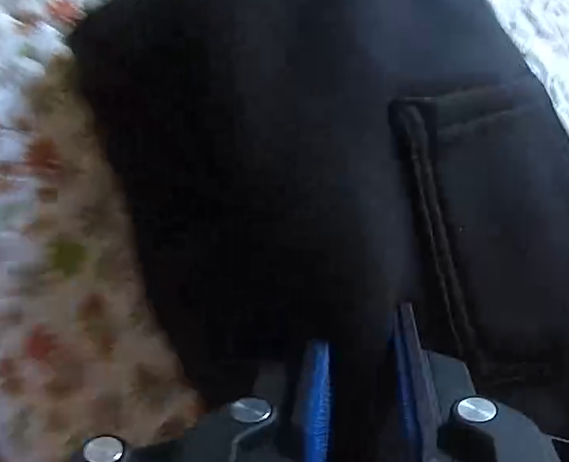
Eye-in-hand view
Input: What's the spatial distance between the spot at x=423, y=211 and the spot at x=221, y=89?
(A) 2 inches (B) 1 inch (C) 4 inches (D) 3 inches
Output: D
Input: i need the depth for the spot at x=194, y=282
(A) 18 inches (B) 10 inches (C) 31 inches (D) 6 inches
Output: D
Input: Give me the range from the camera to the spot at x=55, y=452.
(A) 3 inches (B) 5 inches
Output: B
